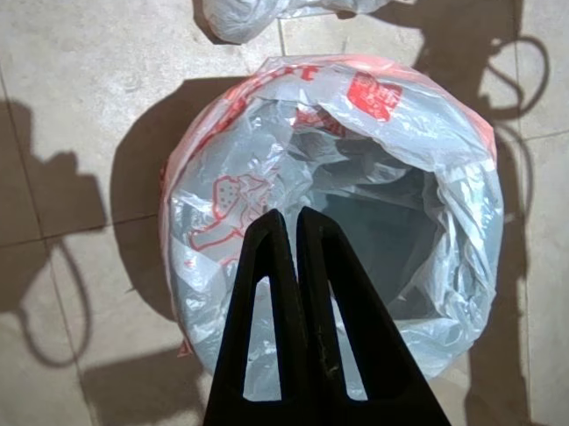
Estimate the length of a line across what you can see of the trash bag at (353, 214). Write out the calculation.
Real size: about 24.7 cm
Endpoints: (160, 208), (502, 220)
Apparent size = sqrt((502 - 160)^2 + (220 - 208)^2) = 342 px
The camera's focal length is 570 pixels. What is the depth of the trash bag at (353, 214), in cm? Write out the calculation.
Depth = focal length * real size / apparent size = 570 * 24.7 / 342 = 41.2 cm
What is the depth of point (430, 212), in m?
0.45
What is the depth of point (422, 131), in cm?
38.6
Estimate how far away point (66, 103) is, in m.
0.63
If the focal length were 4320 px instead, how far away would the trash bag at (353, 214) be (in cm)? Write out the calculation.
Depth = focal length * real size / apparent size = 4320 * 24.7 / 342 = 312.0 cm
